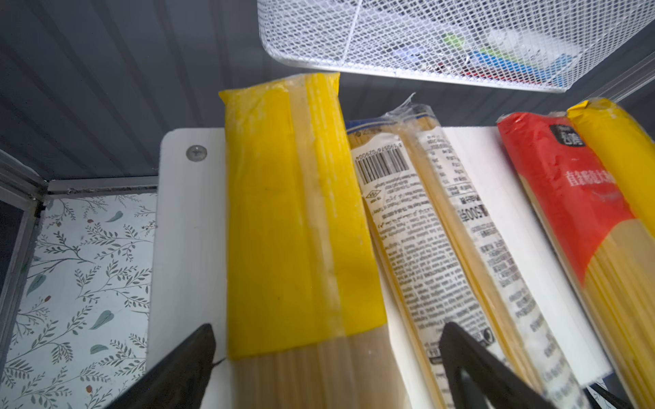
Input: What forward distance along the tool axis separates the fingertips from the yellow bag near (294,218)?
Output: 2.7 cm
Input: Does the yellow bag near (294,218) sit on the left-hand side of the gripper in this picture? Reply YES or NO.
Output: YES
